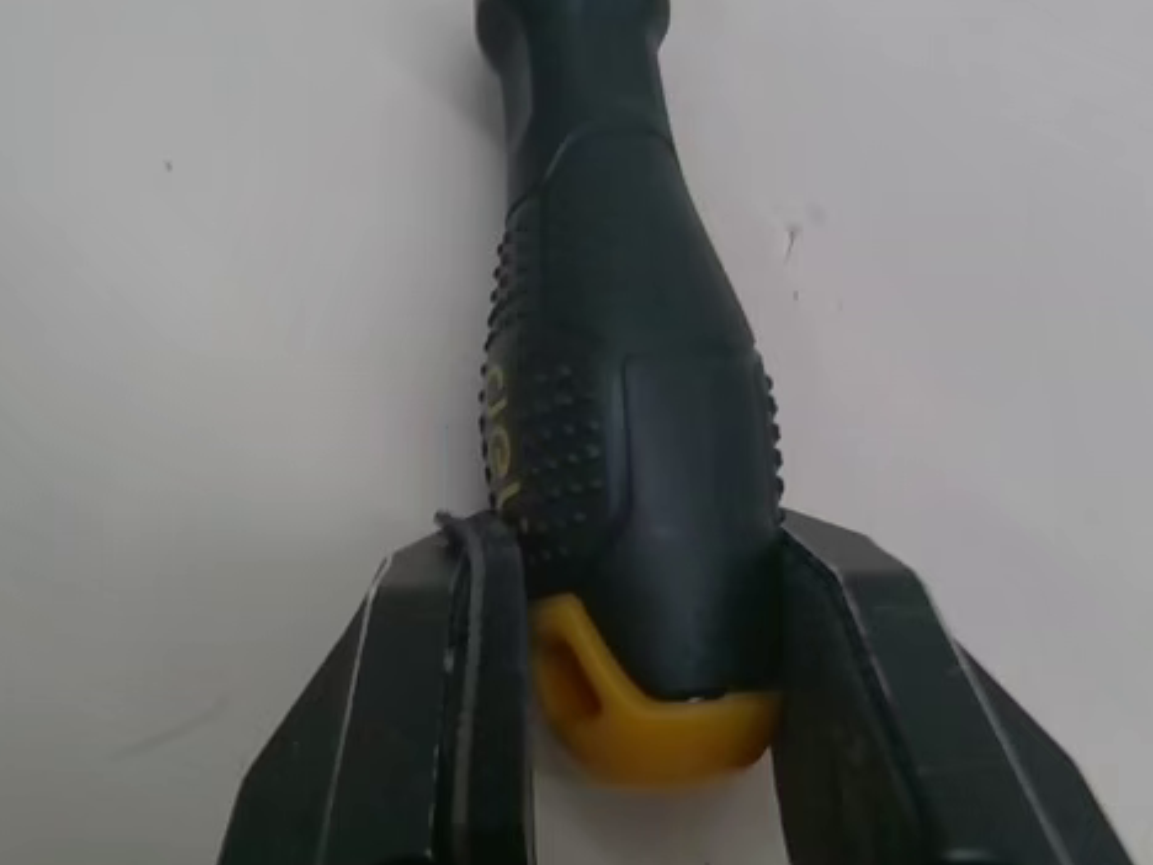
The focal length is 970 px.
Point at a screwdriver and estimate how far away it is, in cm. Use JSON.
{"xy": [629, 430], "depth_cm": 8.3}
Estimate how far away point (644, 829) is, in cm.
9.0
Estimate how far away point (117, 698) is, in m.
0.093
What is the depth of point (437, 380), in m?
0.099
